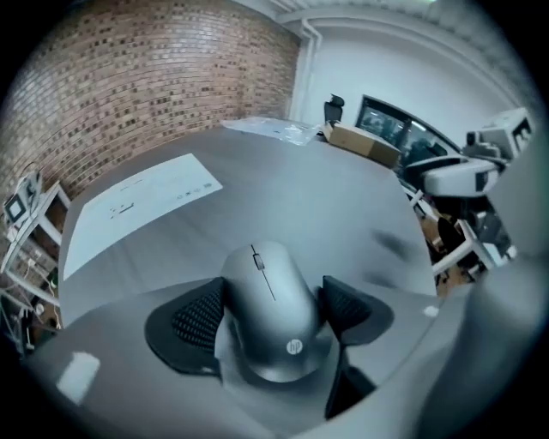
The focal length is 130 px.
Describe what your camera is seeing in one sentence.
A grey HP computer mouse is between black gripper fingers above a grey table that holds a white sheet, some clear plastic and a cardboard box, in a room with a brick wall.
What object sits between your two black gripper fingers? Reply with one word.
Mouse
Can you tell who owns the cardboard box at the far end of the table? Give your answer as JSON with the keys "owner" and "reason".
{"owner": null, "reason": "The photo doesn't show who owns the box."}
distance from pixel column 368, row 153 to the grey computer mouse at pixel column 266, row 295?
608 mm
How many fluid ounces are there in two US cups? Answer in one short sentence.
Two US cups hold 16 US fluid ounces.
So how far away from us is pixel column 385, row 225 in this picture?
177 mm
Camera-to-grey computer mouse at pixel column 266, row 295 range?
73 mm
